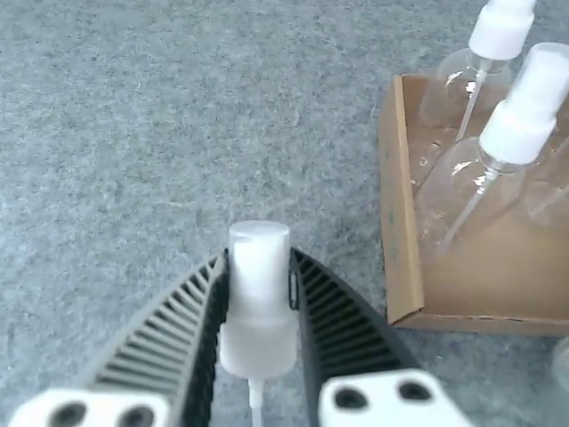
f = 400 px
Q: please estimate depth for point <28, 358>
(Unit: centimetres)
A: 25.3 centimetres
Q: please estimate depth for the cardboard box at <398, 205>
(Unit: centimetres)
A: 25.7 centimetres
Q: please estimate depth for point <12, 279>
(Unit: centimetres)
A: 27.9 centimetres
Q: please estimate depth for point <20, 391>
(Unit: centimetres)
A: 24.4 centimetres
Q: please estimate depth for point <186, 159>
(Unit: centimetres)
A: 33.2 centimetres
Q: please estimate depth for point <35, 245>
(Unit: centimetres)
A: 29.2 centimetres
